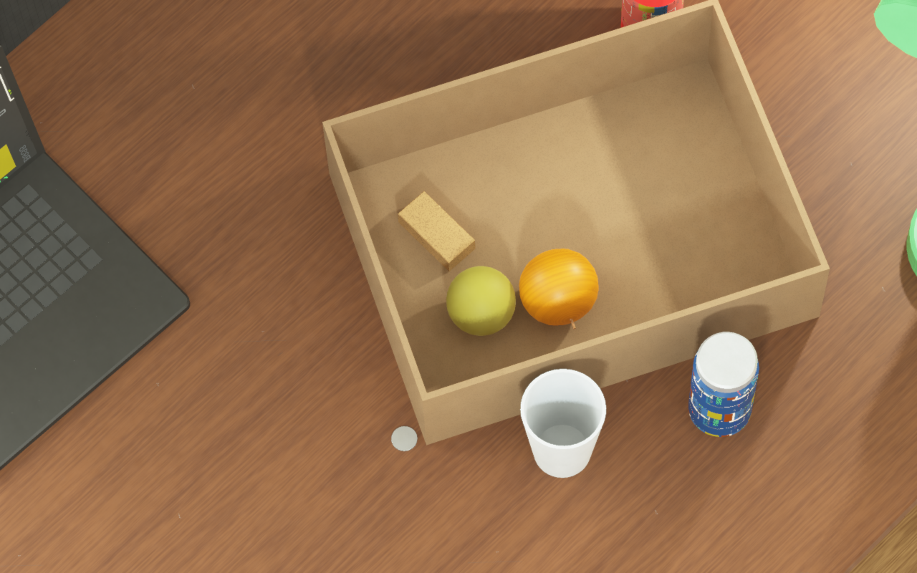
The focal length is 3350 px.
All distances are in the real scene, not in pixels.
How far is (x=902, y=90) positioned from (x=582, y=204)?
0.341 m

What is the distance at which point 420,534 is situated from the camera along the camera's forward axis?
315.8 cm

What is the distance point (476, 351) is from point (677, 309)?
198mm

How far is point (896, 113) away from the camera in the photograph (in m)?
3.315

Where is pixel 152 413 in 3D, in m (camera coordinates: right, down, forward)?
(-0.293, 0.122, 3.210)

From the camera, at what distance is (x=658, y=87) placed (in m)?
3.327

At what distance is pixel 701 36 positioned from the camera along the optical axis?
3.286 metres

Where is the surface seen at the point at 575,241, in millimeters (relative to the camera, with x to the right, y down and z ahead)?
(114, -44, 3266)

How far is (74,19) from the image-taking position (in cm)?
337.2

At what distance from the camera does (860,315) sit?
10.609 feet

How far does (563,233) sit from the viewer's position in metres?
3.269

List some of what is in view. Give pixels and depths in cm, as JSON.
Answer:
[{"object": "ball", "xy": [481, 301], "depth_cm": 317.5}, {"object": "box", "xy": [436, 230], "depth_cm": 324.8}]

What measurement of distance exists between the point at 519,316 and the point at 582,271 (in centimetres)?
9.3

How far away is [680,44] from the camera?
3287mm

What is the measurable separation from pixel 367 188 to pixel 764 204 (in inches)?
15.30
